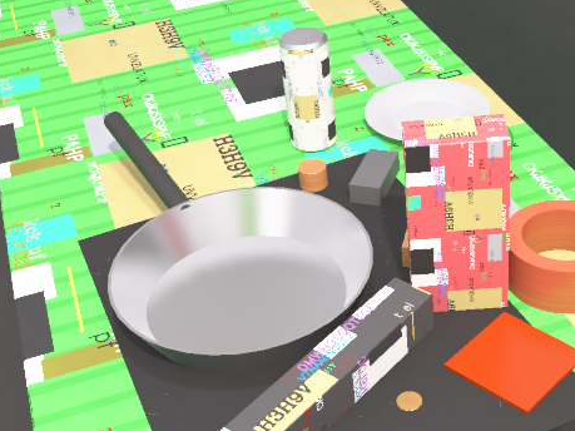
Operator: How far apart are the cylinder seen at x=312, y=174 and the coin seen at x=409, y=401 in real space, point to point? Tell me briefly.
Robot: They're about 32.1 cm apart.
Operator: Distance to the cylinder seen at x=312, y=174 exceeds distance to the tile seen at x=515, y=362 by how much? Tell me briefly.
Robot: Close to 22.7 cm.
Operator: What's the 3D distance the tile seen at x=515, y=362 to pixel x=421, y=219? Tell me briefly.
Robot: Roughly 14.2 cm.
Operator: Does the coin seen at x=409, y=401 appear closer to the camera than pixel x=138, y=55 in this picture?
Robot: Yes
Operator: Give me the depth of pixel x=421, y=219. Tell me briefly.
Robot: That's 87.0 cm.
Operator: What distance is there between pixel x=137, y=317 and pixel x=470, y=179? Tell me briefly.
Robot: I'd say 32.3 cm.
